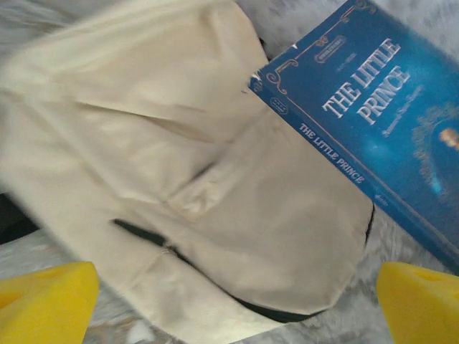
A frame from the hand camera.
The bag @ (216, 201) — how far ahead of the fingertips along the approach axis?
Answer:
175 millimetres
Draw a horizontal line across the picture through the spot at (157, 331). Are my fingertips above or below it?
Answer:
above
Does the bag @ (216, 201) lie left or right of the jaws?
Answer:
left
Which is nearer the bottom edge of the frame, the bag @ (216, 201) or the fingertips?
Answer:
the fingertips
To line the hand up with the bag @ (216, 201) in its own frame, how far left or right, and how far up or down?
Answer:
20 millimetres to the left, 78 millimetres down
